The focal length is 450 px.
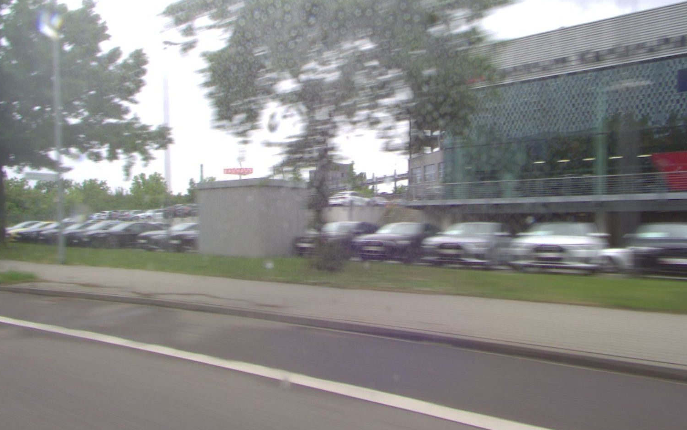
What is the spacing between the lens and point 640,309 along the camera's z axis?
659 cm

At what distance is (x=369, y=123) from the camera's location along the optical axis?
1232 centimetres

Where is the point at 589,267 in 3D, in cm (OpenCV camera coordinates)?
(586, 119, 1055)

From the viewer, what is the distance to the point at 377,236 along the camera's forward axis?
14143mm

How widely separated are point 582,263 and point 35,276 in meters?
14.1

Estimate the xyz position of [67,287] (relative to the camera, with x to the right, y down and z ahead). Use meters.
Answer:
(-6.50, 1.63, 10.64)

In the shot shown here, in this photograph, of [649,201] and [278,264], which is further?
[649,201]

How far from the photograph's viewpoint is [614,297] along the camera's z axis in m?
7.23

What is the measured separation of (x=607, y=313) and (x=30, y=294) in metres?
11.7

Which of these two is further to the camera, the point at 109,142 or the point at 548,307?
the point at 109,142

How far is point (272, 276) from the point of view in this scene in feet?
36.1

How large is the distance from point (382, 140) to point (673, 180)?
18.8 metres

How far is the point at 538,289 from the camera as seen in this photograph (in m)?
7.96

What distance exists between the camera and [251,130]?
1265 cm

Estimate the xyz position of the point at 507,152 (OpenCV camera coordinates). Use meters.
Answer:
(27.92, -10.14, 75.64)

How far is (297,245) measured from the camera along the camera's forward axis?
15273 millimetres

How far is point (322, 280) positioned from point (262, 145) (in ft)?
12.6

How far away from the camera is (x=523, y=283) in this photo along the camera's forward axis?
8402 millimetres

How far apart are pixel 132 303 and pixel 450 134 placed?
27.3 ft

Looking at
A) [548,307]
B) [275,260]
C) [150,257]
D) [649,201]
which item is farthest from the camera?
[649,201]

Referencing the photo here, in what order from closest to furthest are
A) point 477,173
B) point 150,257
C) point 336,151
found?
1. point 336,151
2. point 150,257
3. point 477,173

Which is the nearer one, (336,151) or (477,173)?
(336,151)

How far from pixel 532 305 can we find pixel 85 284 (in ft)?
32.8
